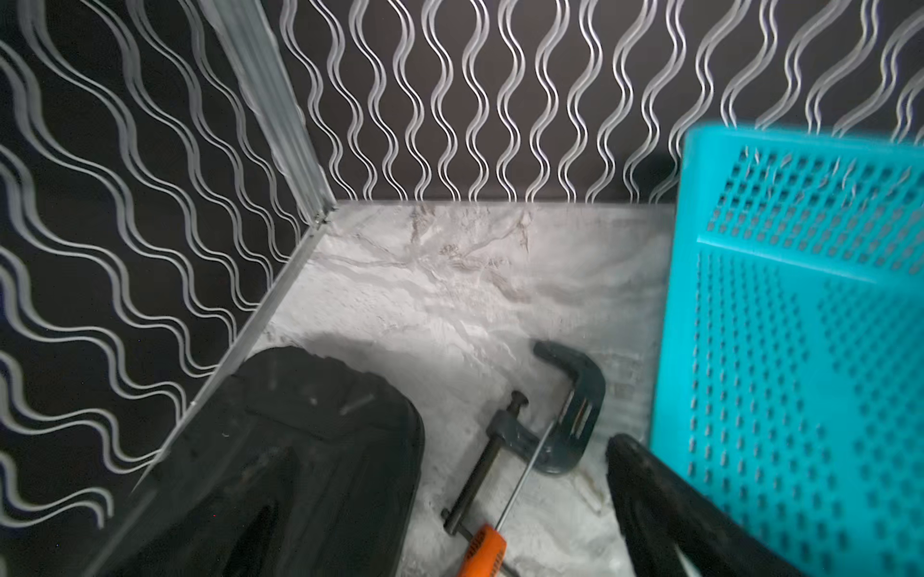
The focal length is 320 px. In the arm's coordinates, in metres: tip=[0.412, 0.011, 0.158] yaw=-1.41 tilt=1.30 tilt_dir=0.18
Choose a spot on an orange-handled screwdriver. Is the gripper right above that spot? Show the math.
Orange-handled screwdriver: pixel (482, 549)
Going straight down, the gripper lands at: (471, 545)
Offset right in the image ≈ 0.006 m
Offset up in the image ≈ -0.002 m
Image right, in the arm's axes = (cos(yaw), sin(yaw)) = (cos(-1.41), sin(-1.41)) = (0.160, -0.987)
Image up, in the arm's axes = (-sin(yaw), cos(yaw)) = (0.987, 0.160)
Move = offset right × image right + offset up × image up = 0.006 × (0.160, -0.987) + (-0.002) × (0.987, 0.160) = (-0.001, -0.006) m
Goal = tip + move = (0.412, 0.011) + (-0.001, -0.006) = (0.411, 0.005) m
Length of the move = √((-0.001)² + (-0.006)²) = 0.006 m
Lined up (within 0.02 m)? 0.006 < 0.02, so yes
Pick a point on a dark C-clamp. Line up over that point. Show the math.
Dark C-clamp: pixel (565, 414)
Going straight down, the gripper lands at: (471, 545)
Offset right in the image ≈ 0.069 m
Offset up in the image ≈ 0.070 m
Image right, in the arm's axes = (cos(yaw), sin(yaw)) = (cos(-1.41), sin(-1.41)) = (0.160, -0.987)
Image up, in the arm's axes = (-sin(yaw), cos(yaw)) = (0.987, 0.160)
Move = offset right × image right + offset up × image up = 0.069 × (0.160, -0.987) + 0.070 × (0.987, 0.160) = (0.080, -0.057) m
Goal = tip + move = (0.412, 0.011) + (0.080, -0.057) = (0.492, -0.046) m
Length of the move = √(0.080² + (-0.057)²) = 0.098 m
Lined up before moving (within 0.02 m)? 0.098 ≥ 0.02, so no
